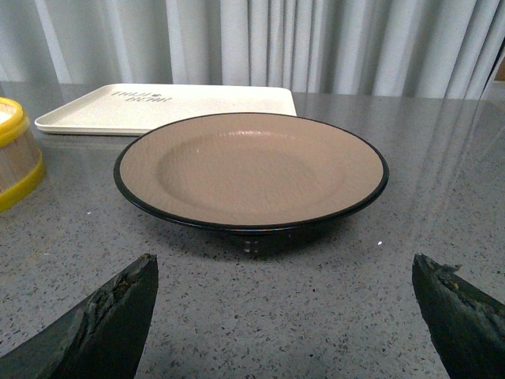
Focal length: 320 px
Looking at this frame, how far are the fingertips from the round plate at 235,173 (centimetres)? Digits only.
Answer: 20.6
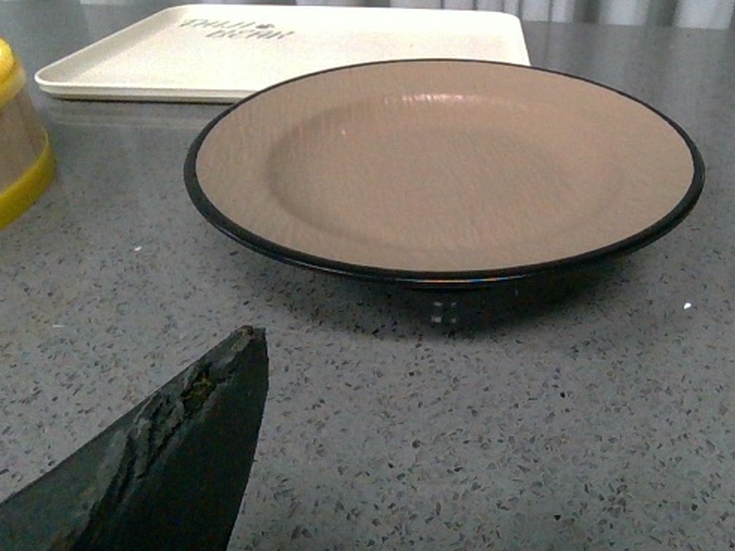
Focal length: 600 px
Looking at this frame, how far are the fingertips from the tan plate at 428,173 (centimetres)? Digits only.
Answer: 20.6
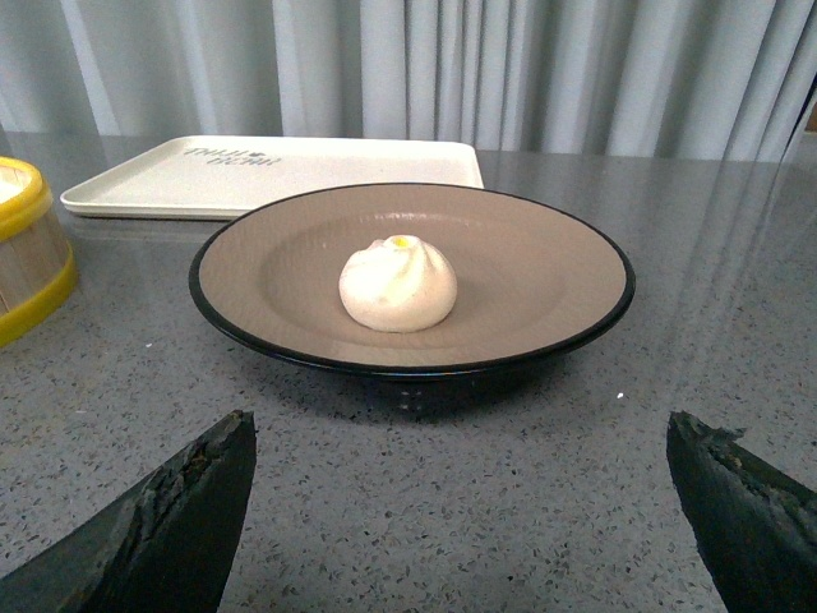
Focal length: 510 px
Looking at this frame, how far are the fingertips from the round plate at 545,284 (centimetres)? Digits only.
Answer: 19.1
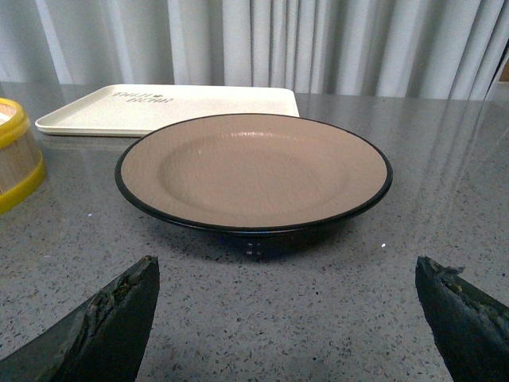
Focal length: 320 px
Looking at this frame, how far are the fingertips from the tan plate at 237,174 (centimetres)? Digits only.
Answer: 20.6
